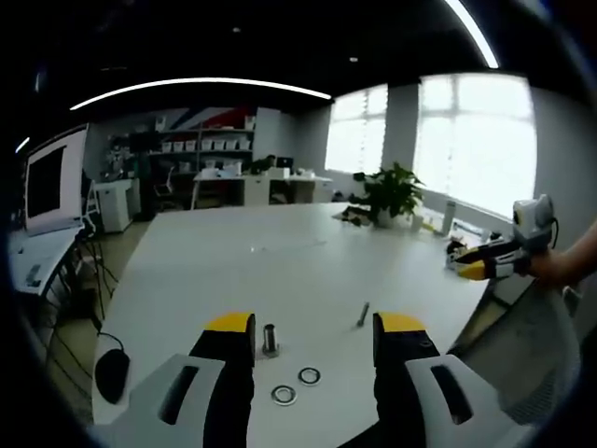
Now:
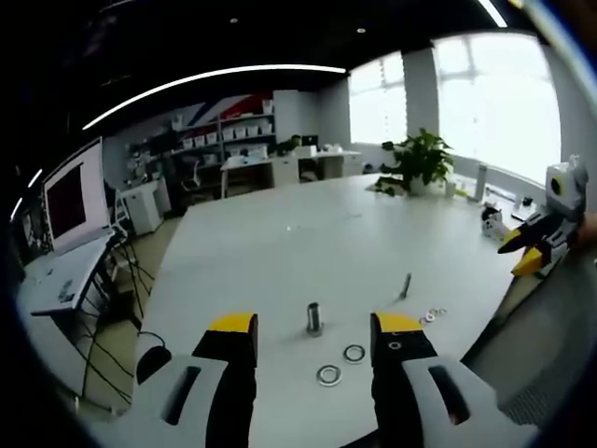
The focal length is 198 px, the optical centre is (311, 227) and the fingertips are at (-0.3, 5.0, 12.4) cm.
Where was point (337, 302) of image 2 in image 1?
[293, 327]
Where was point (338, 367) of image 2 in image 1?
[292, 388]
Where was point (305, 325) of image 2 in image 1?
[261, 345]
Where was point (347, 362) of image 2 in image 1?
[302, 384]
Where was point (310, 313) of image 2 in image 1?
[266, 333]
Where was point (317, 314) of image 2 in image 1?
[273, 335]
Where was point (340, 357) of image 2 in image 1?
[294, 379]
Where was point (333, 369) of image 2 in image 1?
[288, 390]
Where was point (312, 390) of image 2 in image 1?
[267, 408]
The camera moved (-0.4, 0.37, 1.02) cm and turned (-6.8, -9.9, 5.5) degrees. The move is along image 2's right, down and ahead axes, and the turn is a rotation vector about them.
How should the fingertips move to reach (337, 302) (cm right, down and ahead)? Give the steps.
Same point in image 1: (293, 327)
Lens distortion: small
Corrected for the turn = (293, 327) rotated by (6.8, 9.9, -5.5) degrees = (335, 299)
Shift in y = 299 - 302 = -3 px, too small to triangulate
Depth ≈ 36.0 cm
Right of the camera ≈ 4.9 cm
Down from the camera ≈ 14.6 cm
From the fingertips = (right, down, depth) - fingertips = (4.9, 14.6, 36.0) - (-0.3, 5.0, 12.4) = (5.2, 9.6, 23.6) cm
If I closed now, would that point be between the fingertips? no
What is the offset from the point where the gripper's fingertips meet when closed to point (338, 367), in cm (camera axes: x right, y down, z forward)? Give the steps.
Same point in image 1: (292, 388)
Lens distortion: too large to triangulate
Depth ≈ 23.7 cm
Right of the camera ≈ 3.9 cm
Down from the camera ≈ 20.7 cm
From the fingertips = (right, down, depth) - fingertips = (3.9, 20.7, 23.7) - (-0.3, 5.0, 12.4) = (4.2, 15.7, 11.3) cm
If I closed now, would that point be between the fingertips? no
